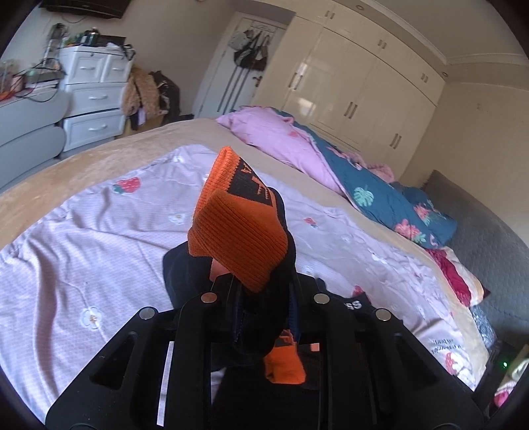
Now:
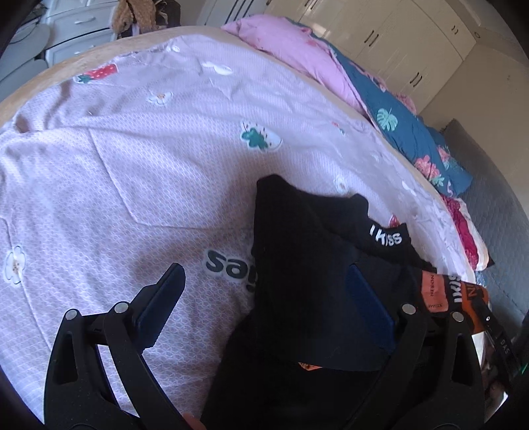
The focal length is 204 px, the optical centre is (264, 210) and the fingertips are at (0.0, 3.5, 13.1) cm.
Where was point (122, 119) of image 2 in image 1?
[157, 236]
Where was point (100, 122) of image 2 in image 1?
[142, 236]
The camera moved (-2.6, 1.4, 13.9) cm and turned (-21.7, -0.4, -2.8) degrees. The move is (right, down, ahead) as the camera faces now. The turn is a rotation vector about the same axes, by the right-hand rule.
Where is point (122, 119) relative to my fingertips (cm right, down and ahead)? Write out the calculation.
Same point in image 1: (157, 236)
Lens distortion: too large to triangulate
Depth by eye ≈ 16.1 cm
Right of the camera ≈ -15.0 cm
Down from the camera ≈ -9.7 cm
From the fingertips = (right, down, depth) − fingertips = (-15.0, -9.7, 16.1) − (0.0, 3.5, 13.1) = (-15.0, -13.2, 3.0) cm
Would the fingertips close on that exact spot? no
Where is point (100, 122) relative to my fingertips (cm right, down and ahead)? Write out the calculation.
Same point in image 1: (142, 236)
Lens distortion: too large to triangulate
Depth by eye ≈ 14.5 cm
Right of the camera ≈ -17.1 cm
Down from the camera ≈ -9.2 cm
From the fingertips = (right, down, depth) − fingertips = (-17.1, -9.2, 14.5) − (0.0, 3.5, 13.1) = (-17.1, -12.7, 1.4) cm
Would the fingertips close on that exact spot? no
